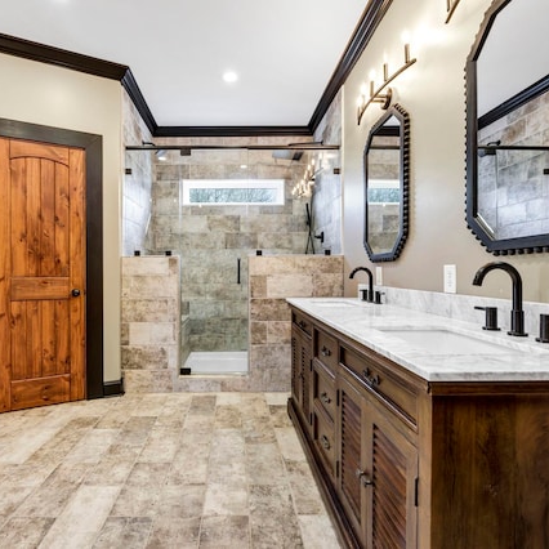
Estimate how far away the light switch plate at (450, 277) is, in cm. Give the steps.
Opposite edges: (450, 264), (449, 293)
True span ≈ 13.6 cm
Span in pixels = √((450 − 449)² + (293 − 264)²) = 29 px
Focal length ≈ 390 px
Depth = focal length × true span / span in pixels = 390 × 13.6 / 29 = 182.9 cm
